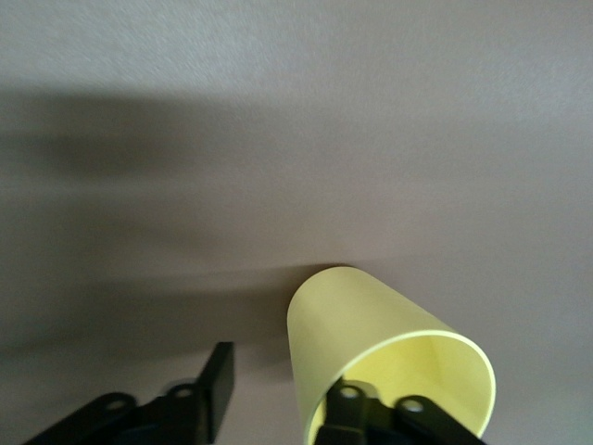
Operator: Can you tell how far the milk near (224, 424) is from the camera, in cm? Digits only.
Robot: milk not found
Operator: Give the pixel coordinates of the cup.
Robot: (371, 320)
